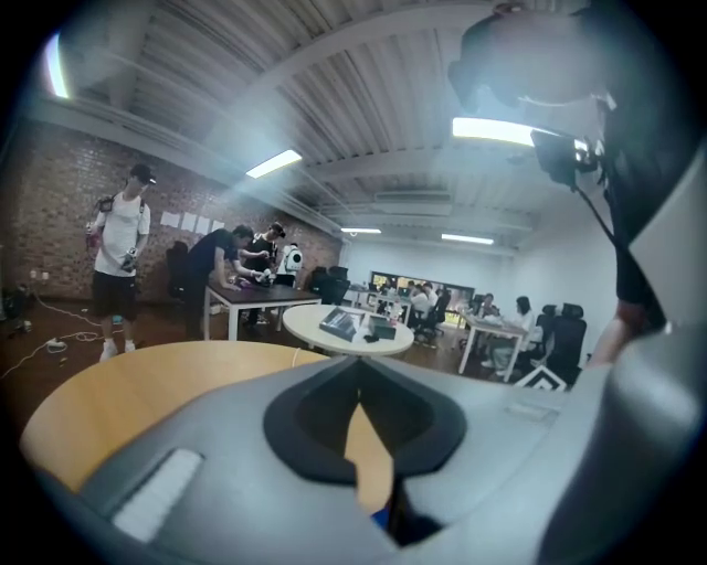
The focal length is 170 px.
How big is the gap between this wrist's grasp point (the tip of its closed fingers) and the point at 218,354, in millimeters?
636

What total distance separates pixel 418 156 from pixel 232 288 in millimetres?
2738

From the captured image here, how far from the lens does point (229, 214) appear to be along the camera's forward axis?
260.1 cm

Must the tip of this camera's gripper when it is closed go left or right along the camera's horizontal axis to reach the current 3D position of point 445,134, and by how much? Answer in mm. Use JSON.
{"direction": "right", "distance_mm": 1120}

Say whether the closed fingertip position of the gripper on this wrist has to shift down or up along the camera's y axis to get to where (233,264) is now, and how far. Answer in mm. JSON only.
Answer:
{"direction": "up", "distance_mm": 211}

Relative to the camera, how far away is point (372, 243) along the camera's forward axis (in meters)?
5.079

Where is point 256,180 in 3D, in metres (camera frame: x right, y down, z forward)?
(-1.889, -1.964, 2.786)

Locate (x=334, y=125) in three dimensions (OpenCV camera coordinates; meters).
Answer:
(-0.221, -1.968, 1.681)

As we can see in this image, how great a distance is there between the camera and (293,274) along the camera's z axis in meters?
3.135

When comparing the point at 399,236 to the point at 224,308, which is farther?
the point at 399,236

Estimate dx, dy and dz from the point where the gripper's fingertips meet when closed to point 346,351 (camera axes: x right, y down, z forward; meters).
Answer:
(-0.033, 0.306, 0.668)

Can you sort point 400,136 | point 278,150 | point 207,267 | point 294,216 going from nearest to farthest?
point 207,267, point 400,136, point 278,150, point 294,216

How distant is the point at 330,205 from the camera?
14.061ft

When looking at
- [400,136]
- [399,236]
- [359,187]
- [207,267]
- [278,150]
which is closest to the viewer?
[207,267]

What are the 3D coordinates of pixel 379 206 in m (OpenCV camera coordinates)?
(0.587, -1.509, 3.319)

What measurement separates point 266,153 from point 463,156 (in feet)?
9.890

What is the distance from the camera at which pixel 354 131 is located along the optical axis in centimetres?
176.5

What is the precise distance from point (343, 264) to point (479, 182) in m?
4.294

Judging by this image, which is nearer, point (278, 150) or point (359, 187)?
point (278, 150)

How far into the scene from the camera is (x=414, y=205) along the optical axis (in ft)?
9.441

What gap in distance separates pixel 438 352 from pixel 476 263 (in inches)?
117.17

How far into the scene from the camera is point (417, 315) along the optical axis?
3.184m

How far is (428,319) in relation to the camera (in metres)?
3.158

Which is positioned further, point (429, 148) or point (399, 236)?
point (399, 236)

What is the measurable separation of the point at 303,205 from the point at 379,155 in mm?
2144

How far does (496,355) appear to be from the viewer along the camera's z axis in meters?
1.809

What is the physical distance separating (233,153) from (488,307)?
17.503 feet
